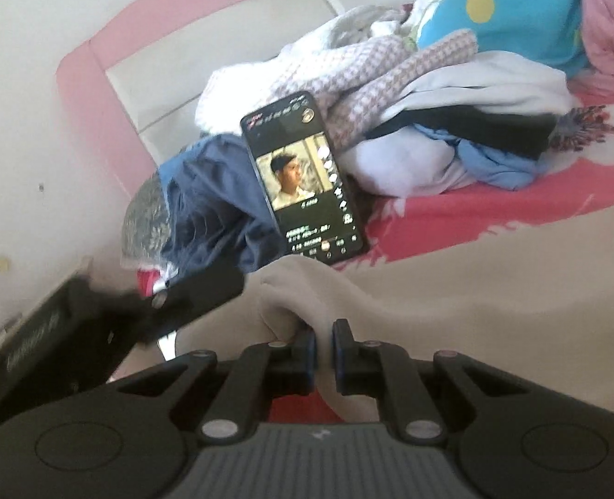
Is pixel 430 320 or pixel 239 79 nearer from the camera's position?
pixel 430 320

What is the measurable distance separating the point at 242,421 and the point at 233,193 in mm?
318

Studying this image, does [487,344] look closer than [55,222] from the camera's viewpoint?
Yes

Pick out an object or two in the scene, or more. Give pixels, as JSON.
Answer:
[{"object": "beige garment", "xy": [500, 297]}]

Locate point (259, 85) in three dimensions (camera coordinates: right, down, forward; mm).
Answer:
(-62, -209, 407)

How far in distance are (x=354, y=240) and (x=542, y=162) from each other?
0.205 meters

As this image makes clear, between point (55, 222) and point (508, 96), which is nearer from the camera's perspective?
point (508, 96)

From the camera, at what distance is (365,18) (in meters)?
0.732

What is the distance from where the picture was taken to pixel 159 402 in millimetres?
63

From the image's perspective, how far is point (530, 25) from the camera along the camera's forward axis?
1.036 feet

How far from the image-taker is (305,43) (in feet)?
2.128

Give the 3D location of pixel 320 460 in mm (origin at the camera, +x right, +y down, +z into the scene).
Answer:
(2, 35, 50)

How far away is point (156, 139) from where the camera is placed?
0.796 meters

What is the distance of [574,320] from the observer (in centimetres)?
13.1

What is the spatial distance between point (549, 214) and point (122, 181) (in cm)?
89.8

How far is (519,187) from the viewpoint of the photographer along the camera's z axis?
0.873ft

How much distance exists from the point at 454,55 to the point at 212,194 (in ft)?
1.029

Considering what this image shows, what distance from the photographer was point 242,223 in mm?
376
